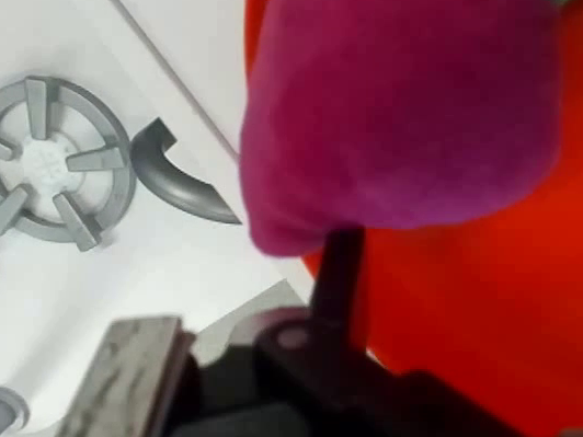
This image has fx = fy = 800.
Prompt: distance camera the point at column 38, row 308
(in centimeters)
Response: 73.2

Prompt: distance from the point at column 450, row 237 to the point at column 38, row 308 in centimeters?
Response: 60.4

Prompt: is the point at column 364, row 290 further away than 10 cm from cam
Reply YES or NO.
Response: YES

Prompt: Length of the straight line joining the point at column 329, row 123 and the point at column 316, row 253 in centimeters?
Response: 4.4

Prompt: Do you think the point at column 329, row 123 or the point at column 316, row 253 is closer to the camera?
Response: point at column 329, row 123

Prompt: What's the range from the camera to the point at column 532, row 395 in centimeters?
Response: 18.6

